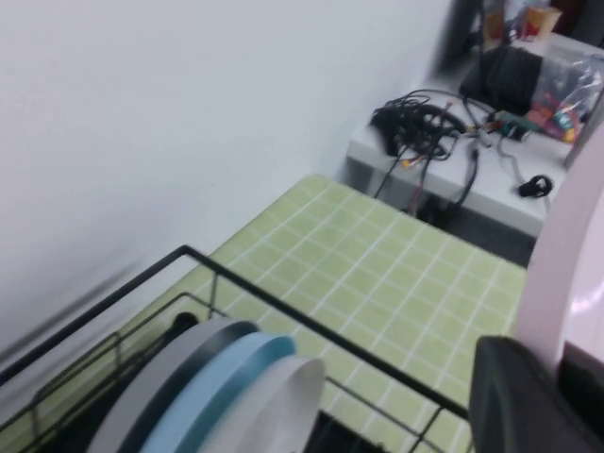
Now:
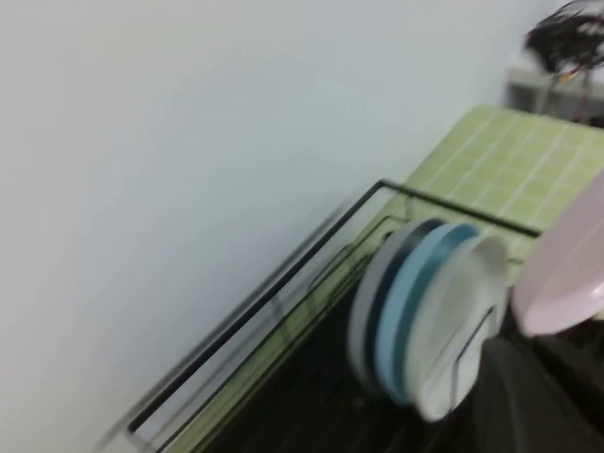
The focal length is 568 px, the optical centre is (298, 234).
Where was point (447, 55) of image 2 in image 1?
[292, 111]
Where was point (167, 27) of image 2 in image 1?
out of view
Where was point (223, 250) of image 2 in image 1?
out of view
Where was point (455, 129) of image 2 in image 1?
[286, 195]
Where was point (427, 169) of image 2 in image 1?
[248, 234]
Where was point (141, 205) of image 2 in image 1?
out of view
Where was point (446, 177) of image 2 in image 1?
[268, 249]
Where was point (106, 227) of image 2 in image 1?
out of view
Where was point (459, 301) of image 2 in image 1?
[254, 432]
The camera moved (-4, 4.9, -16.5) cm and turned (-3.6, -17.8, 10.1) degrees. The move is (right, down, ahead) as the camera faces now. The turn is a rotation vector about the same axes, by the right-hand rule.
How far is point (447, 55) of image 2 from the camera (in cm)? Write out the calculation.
In image 1: (292, 111)
Lens distortion: small
With the camera's turn undone = (292, 111) rotated by (3.6, 17.8, -10.1) degrees = (448, 54)
Disparity in x = 448 - 447 = 1 px, too small to triangulate
Estimated depth ~ 82.8 cm
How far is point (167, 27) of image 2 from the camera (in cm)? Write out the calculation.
In image 1: out of view, so can't triangulate
Estimated depth ~ 42.0 cm
